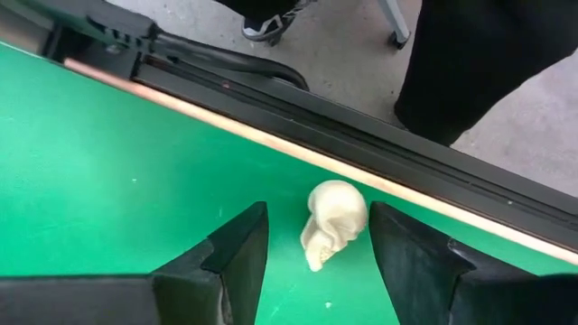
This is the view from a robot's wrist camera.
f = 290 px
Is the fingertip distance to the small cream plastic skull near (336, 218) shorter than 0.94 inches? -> yep
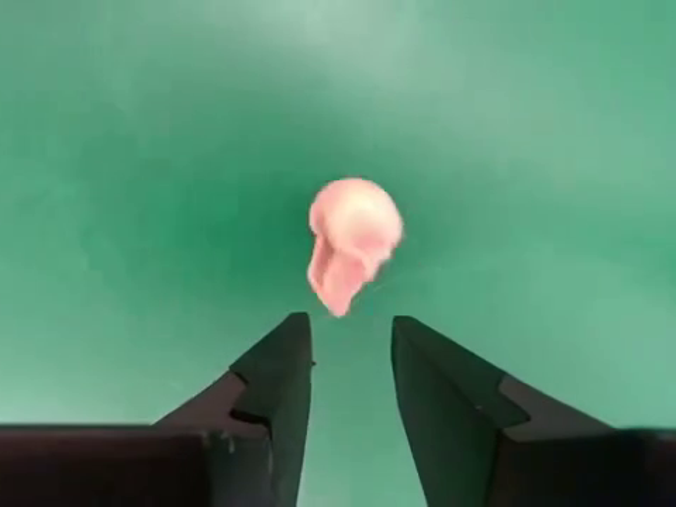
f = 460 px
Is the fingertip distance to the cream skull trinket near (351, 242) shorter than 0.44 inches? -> nope
